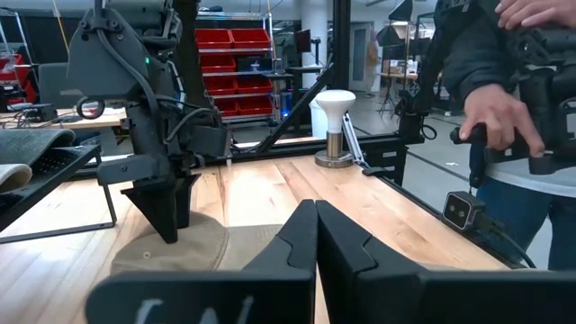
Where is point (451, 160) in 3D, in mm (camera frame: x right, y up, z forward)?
(1862, 48, 3354)

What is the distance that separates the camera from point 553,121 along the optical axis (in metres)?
0.41

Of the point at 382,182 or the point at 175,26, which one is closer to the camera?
the point at 175,26

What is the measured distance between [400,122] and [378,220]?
0.46 m

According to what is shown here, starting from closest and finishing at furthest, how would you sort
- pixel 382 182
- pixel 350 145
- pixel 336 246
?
pixel 336 246 < pixel 382 182 < pixel 350 145

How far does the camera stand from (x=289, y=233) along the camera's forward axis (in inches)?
3.03

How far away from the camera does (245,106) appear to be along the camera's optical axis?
4151 millimetres

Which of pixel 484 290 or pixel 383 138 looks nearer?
pixel 484 290

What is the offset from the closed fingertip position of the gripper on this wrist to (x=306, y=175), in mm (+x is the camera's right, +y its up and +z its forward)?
(26, -6, 555)

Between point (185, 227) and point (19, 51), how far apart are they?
16.750ft

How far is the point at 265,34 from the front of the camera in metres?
4.14

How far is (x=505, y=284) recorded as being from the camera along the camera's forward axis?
0.03m

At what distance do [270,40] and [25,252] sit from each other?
420.7cm

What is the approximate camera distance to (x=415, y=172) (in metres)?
3.12

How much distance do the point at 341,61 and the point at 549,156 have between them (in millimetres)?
483

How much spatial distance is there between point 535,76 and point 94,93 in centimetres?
55.1

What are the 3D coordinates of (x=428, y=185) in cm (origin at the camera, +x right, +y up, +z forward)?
(132.7, -20.2, 278.4)

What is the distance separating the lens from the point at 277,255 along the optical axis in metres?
0.07

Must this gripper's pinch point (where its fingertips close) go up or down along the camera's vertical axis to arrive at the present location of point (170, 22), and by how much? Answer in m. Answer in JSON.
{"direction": "up", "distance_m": 0.177}

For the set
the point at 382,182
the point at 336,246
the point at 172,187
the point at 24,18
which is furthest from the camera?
the point at 24,18

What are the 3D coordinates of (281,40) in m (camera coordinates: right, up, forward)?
(-0.140, 1.891, 4.404)

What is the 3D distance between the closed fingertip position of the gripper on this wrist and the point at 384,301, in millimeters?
62

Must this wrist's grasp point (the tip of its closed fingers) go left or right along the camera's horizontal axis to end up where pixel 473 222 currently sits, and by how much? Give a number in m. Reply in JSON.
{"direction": "right", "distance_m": 0.246}

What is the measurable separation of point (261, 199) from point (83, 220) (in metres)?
0.30

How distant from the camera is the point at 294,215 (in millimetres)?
91

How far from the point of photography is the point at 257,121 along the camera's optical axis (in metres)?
4.22

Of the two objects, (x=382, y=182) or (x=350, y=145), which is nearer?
(x=382, y=182)
